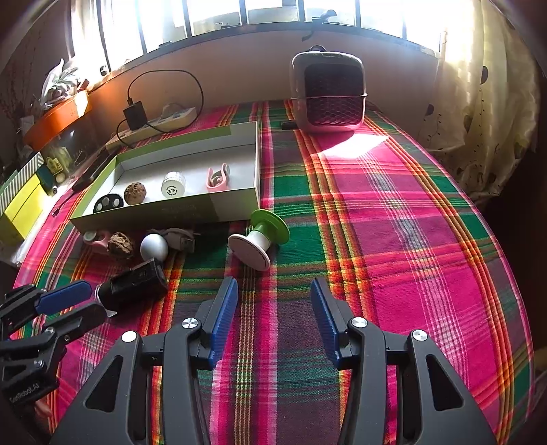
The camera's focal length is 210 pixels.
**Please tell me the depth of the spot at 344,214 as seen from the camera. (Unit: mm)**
181 mm

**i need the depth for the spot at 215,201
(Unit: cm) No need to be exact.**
17 cm

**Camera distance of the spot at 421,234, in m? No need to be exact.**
0.16 m

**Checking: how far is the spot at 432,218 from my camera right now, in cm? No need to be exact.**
17 cm

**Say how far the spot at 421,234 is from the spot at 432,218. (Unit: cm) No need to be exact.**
3 cm

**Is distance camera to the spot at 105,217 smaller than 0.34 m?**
Yes

